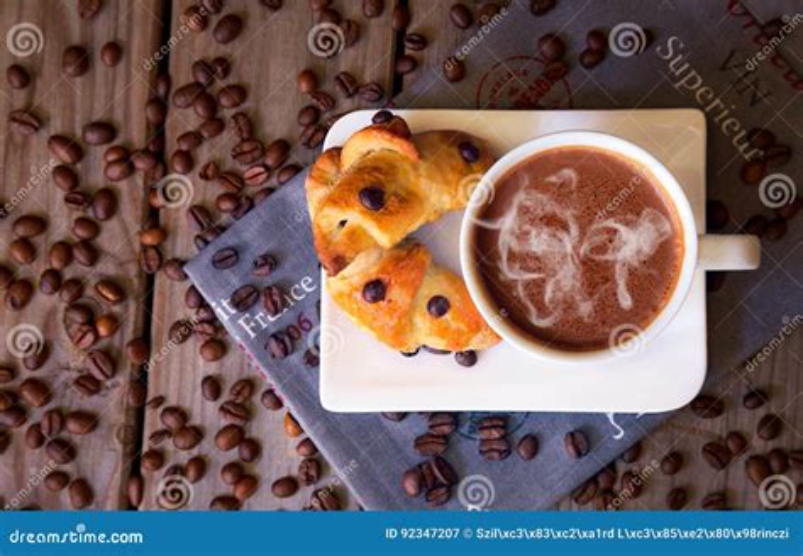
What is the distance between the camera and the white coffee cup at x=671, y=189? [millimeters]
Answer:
I'd estimate 563 millimeters.
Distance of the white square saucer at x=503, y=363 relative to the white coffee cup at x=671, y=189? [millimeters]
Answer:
roughly 105 millimeters
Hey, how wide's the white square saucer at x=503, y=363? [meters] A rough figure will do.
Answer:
About 0.14 meters, judging by the image.
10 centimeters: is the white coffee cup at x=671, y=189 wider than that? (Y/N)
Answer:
N
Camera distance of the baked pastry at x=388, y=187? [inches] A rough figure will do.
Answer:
Close to 23 inches.
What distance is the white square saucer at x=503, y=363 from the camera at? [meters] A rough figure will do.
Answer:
Maybe 0.62 meters.
